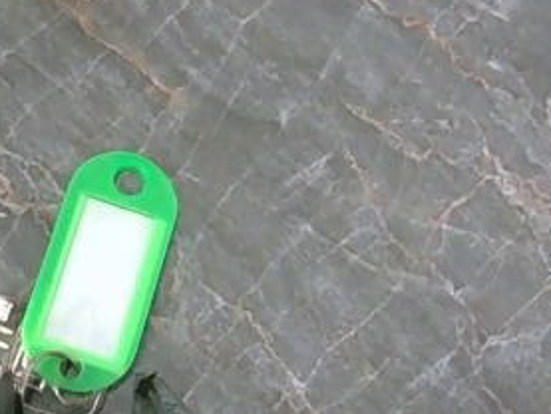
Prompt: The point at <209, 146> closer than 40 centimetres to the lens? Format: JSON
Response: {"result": true}

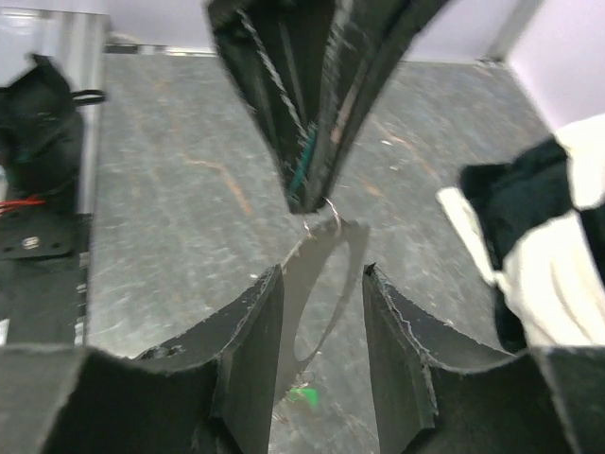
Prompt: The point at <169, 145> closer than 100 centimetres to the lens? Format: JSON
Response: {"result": true}

